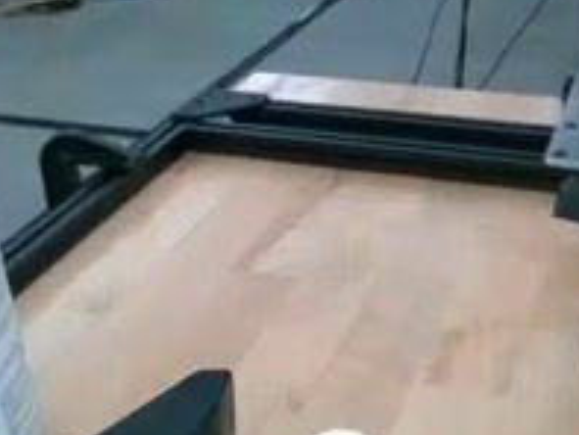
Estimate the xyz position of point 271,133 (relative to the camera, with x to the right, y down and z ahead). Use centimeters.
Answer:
(-1.3, -6.4, 73.6)

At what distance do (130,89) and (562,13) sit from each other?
5.643 ft

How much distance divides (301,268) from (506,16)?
337.2 centimetres

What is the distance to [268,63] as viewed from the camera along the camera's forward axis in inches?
135.20

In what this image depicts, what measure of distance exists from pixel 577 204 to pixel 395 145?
0.265 metres

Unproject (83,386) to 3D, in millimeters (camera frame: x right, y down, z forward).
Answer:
(-106, 87, 497)

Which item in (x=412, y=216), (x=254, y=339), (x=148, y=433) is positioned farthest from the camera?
(x=412, y=216)

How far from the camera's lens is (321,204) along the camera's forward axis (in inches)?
26.07

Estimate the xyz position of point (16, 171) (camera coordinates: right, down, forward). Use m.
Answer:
(-0.787, -0.131, 2.808)

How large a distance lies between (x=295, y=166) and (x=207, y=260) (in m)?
0.145

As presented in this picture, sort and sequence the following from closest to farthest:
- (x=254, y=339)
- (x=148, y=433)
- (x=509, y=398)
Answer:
(x=148, y=433) < (x=509, y=398) < (x=254, y=339)

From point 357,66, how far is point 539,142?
2.723 meters

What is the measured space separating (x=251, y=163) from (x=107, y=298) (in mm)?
198

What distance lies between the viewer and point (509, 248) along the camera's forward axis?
0.591 metres

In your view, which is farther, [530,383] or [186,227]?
[186,227]

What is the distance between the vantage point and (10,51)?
374.2 cm

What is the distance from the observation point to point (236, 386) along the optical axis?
48.8cm

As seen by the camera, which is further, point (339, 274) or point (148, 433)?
point (339, 274)

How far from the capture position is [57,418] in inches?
18.77

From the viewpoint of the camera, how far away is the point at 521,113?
76.1 cm

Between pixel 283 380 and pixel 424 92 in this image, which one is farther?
pixel 424 92

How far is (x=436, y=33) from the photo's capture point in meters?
3.603

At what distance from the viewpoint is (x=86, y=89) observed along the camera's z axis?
3.333 metres
